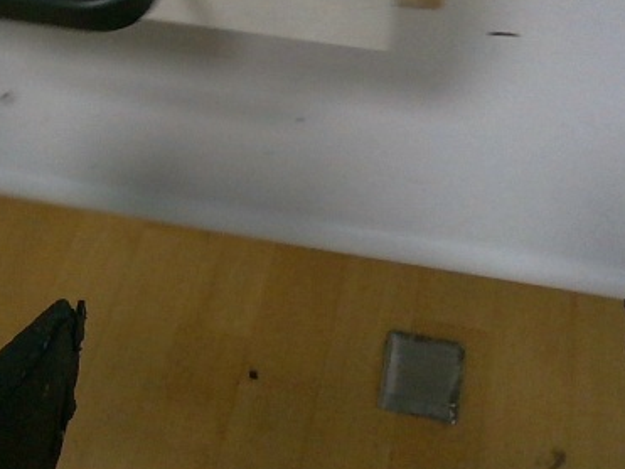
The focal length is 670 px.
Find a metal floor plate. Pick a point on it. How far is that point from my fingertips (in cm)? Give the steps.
Where the fingertips would meet: at (323, 302), depth ≈ 10.0 cm
Metal floor plate: at (422, 375), depth ≈ 104.2 cm
Ahead = object depth - fingertip depth = 104.2 - 10.0 = 94.2 cm
Right of the fingertips ≈ 22.8 cm
Down from the fingertips ≈ 32.6 cm
Straight-line distance = sqrt(ahead^2 + right^2 + down^2) = sqrt(94.2^2 + 22.8^2 + 32.6^2) = 102.3 cm
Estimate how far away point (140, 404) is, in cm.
107.3
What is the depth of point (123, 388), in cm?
108.9
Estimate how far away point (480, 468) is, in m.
0.965
